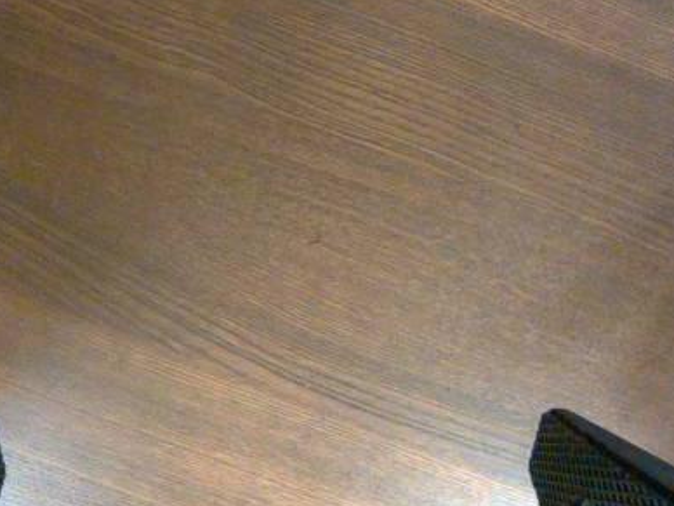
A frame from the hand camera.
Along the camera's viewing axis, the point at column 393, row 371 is 37.7 centimeters out.
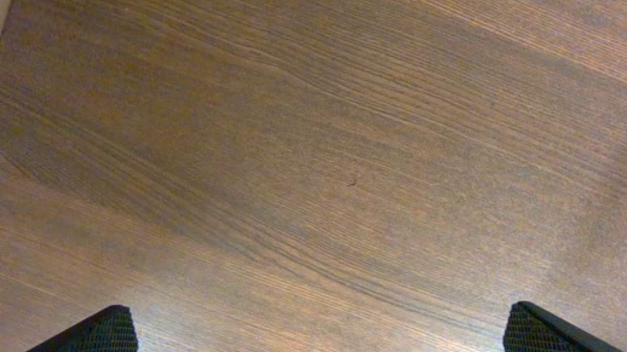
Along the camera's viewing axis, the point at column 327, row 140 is 36.7 centimeters out.
